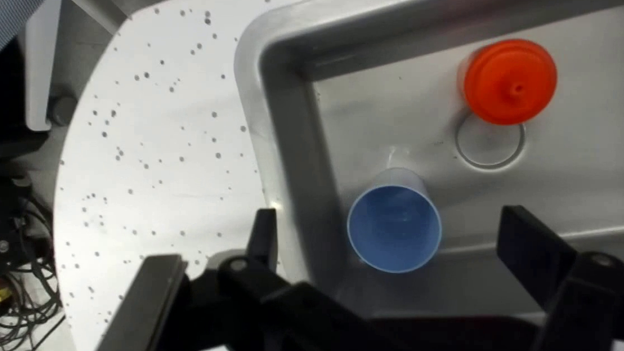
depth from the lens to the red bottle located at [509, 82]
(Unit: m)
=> about 0.160 meters
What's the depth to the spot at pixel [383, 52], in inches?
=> about 10.3 inches
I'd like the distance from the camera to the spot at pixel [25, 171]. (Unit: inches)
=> about 40.2 inches
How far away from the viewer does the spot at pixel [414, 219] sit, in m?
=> about 0.259 meters
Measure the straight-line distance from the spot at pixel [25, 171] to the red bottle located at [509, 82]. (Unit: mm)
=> about 1161 millimeters
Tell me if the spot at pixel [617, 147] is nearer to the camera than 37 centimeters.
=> yes
